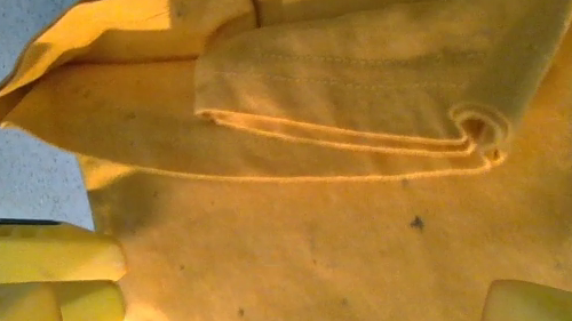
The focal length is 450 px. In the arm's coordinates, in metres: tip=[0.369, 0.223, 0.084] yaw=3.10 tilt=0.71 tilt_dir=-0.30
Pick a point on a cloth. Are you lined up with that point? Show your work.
Cloth: at (332, 87)
Going straight down, the gripper lands at: (397, 204)
Offset right in the picture ≈ -0.020 m
Offset up in the picture ≈ 0.036 m
Picture right, in the arm's axes = (cos(yaw), sin(yaw)) = (cos(3.10), sin(3.10)) = (-0.999, 0.042)
Picture up, in the arm's axes = (-sin(yaw), cos(yaw)) = (-0.042, -0.999)
Move = offset right · picture right + offset up · picture up = -0.020 · (-0.999, 0.042) + 0.036 · (-0.042, -0.999) = (0.018, -0.037) m
Target = tip + move = (0.369, 0.223) + (0.018, -0.037) = (0.387, 0.186) m
Length of the move = √(0.018² + (-0.037)²) = 0.041 m
Lined up (within 0.02 m)? 0.041 ≥ 0.02, so no
